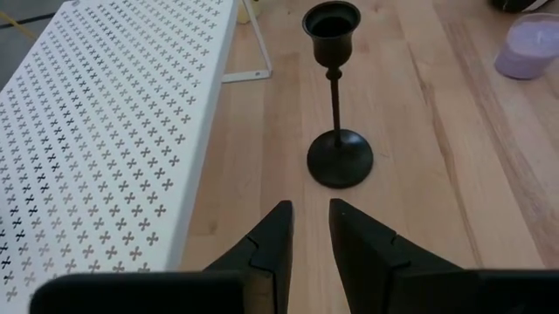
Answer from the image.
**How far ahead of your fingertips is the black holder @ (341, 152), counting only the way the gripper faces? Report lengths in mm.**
182 mm

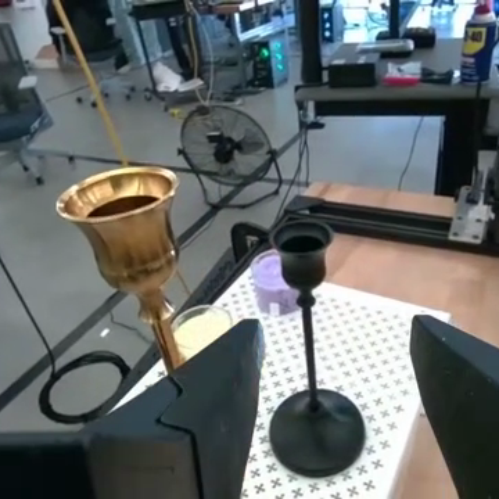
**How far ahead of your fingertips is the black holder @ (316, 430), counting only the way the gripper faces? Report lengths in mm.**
150 mm

